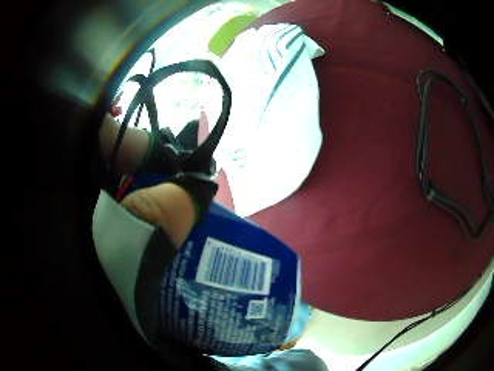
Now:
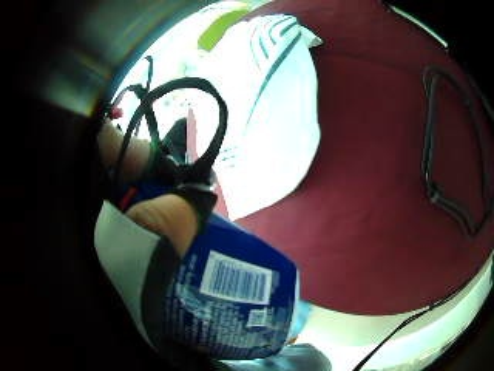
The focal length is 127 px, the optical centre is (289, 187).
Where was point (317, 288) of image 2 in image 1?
[318, 288]
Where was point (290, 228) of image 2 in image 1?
[293, 227]
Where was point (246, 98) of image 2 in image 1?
[255, 104]
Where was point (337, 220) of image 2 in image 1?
[337, 219]
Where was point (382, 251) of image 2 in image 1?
[381, 251]
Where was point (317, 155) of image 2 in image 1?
[319, 156]
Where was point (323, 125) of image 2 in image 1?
[325, 130]
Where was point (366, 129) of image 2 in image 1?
[364, 132]
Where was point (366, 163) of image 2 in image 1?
[364, 163]
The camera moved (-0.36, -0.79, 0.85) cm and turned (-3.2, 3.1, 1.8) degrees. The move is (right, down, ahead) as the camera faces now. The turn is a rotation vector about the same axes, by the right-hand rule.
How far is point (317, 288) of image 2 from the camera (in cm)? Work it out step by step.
Match in image 1: (318, 288)
Lens distortion: too large to triangulate
Estimated depth ≈ 15.2 cm
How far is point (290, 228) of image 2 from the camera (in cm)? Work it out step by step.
Match in image 1: (293, 227)
Lens distortion: small
Corrected for the turn = (293, 227) rotated by (3.2, -3.1, -1.8) degrees = (287, 219)
Parallax in y = 219 - 228 = -9 px, too small to triangulate
Estimated depth ≈ 15.2 cm
